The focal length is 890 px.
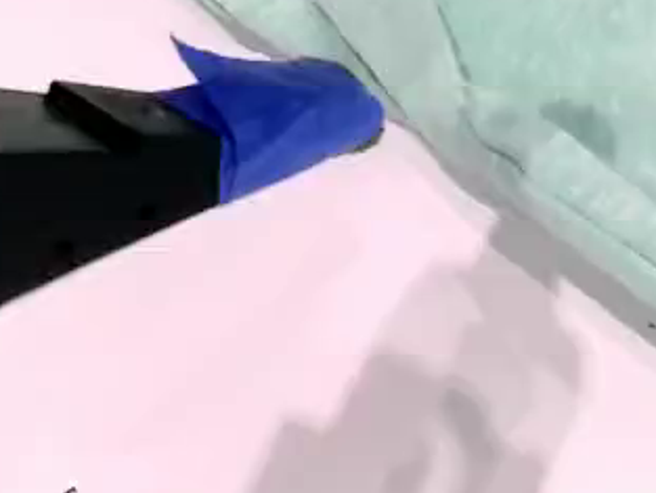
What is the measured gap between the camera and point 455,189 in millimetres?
167

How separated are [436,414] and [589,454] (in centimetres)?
2.8

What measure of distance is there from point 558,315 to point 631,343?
1.3 centimetres

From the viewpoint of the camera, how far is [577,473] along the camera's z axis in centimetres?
14.6

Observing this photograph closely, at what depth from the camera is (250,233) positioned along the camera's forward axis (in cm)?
19.6

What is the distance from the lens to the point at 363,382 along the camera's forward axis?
0.567 feet

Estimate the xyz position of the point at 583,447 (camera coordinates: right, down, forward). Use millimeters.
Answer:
(41, 35, 146)

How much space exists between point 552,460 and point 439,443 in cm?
2.1

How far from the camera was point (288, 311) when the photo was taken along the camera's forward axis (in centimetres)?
18.6

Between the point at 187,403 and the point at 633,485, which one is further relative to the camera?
the point at 187,403

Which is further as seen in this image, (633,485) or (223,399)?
(223,399)

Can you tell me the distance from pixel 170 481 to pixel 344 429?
44 millimetres

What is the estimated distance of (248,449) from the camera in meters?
0.187

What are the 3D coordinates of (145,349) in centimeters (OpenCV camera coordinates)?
(-3.8, 2.3, 20.9)

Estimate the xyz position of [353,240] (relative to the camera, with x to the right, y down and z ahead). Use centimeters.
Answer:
(0.5, -0.1, 17.9)

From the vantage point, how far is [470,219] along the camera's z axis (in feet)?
0.539

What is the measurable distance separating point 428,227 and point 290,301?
35 millimetres

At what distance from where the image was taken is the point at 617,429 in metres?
0.143

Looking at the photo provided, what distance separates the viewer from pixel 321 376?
0.587 ft
